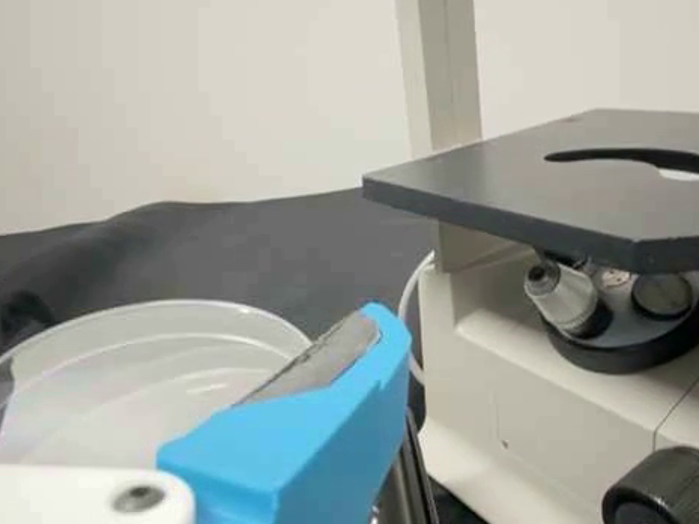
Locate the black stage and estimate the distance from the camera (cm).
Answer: x=620, y=192, 25 centimetres
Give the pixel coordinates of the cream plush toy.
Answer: I can't answer that: there isn't a cream plush toy in the photo.
